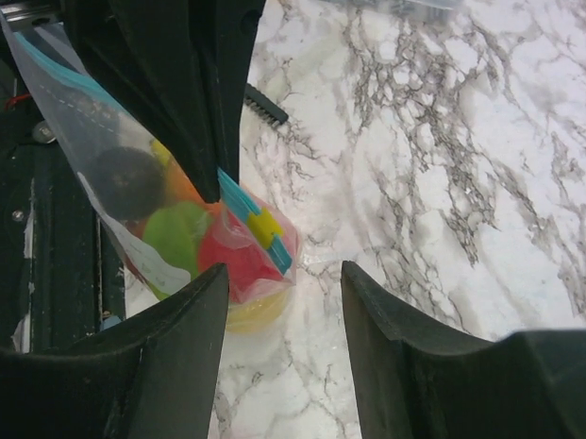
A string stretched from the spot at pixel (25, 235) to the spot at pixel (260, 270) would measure 312 mm.
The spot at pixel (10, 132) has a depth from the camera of 429 mm.
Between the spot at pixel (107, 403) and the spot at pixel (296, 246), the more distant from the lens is the spot at pixel (296, 246).
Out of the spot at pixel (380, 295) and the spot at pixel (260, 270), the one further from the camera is the spot at pixel (260, 270).
